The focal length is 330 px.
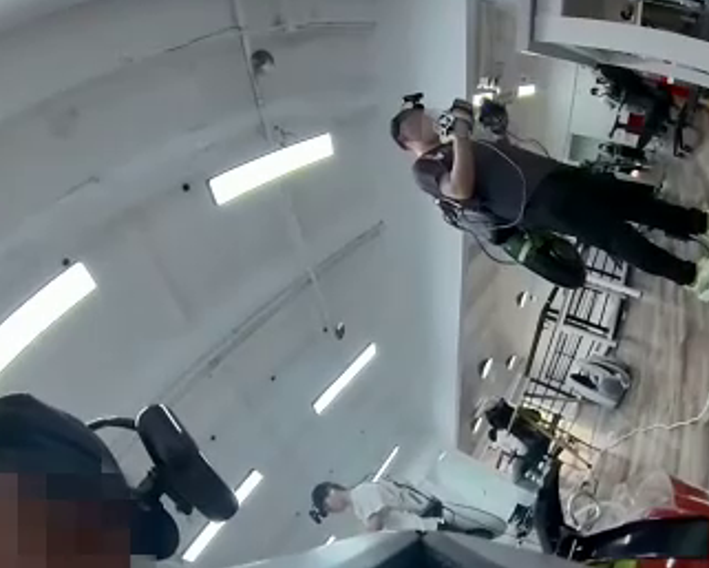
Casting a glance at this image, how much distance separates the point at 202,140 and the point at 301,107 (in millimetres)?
967

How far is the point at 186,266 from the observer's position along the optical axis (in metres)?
2.89

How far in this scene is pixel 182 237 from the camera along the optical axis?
2797 mm

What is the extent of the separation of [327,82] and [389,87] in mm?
727

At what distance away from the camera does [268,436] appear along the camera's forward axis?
4.22m

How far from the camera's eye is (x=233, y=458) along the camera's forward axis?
3.80 metres

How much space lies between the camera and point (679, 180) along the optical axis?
86.02 inches

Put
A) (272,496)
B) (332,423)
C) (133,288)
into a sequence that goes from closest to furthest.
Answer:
(133,288)
(272,496)
(332,423)

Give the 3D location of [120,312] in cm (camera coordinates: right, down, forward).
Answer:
(-185.9, 14.5, 249.7)

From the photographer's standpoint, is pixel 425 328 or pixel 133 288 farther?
pixel 425 328

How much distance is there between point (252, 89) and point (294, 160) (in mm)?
644

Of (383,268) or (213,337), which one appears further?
(383,268)

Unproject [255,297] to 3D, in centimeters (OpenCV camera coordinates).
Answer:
(-102.8, 11.7, 352.1)

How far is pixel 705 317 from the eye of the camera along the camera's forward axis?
2.922 feet

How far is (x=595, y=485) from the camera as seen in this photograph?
4.658ft

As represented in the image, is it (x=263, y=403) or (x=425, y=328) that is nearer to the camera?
(x=263, y=403)

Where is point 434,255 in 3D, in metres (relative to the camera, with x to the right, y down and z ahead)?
(1.054, -0.408, 4.477)

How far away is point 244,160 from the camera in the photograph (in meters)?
3.00

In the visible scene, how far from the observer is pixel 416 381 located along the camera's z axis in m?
5.86

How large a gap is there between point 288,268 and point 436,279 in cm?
208.5

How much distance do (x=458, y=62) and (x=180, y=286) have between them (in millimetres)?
3239

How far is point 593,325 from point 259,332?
392.7 centimetres

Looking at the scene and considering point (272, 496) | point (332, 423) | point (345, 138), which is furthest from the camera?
point (332, 423)
